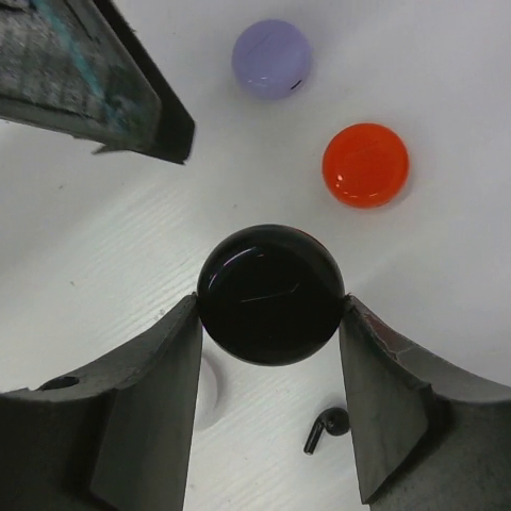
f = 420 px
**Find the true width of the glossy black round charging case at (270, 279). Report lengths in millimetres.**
47 mm

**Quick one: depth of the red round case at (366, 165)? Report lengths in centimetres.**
23.0 cm

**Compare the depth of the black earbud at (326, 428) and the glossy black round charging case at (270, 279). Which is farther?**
The black earbud

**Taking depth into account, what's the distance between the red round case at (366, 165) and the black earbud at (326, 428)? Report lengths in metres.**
0.147 m

